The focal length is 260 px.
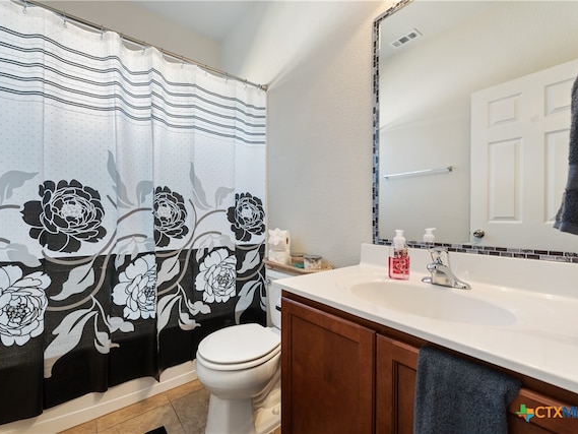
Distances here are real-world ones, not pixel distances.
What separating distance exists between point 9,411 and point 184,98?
1.75 metres

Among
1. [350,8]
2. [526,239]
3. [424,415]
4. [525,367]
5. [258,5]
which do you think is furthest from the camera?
[258,5]

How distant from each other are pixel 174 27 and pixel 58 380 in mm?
2433

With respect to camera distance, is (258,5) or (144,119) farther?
(258,5)

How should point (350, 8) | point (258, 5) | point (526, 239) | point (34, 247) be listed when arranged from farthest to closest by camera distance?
1. point (258, 5)
2. point (350, 8)
3. point (34, 247)
4. point (526, 239)

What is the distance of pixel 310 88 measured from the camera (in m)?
1.55

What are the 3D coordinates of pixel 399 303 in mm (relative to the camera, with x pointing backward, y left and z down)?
(-966, -402, 316)

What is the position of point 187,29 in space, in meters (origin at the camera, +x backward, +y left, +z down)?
(-2.07, 0.83, -1.52)

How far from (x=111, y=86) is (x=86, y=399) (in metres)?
1.64

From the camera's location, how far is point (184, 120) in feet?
5.07

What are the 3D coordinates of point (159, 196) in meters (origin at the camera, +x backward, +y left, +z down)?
(-1.45, 0.74, -0.12)

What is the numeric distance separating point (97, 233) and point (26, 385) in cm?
73

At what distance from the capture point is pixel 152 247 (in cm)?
143

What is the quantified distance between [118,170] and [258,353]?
116 centimetres

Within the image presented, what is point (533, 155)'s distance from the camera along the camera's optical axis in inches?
33.5

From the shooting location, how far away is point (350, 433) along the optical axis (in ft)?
2.36

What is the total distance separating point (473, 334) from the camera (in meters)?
0.55

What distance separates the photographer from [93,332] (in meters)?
1.28

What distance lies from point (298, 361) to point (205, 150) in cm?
130

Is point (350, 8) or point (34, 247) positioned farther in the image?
point (350, 8)

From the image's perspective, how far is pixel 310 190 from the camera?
1.56 m

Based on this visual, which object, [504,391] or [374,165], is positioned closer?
[504,391]

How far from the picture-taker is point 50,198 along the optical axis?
3.79 ft
